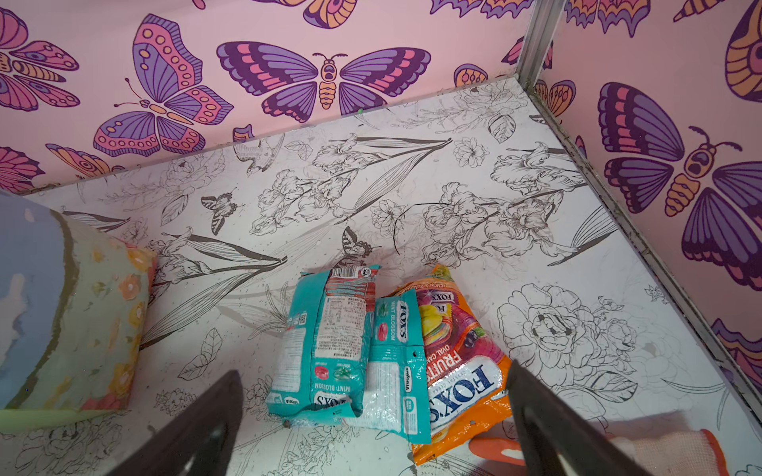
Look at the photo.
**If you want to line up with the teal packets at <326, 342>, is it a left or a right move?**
The answer is left.

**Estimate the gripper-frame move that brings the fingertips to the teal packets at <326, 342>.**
It's 46 millimetres to the left, 129 millimetres down and 135 millimetres forward in the gripper's frame.

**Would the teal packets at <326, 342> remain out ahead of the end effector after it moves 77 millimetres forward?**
yes

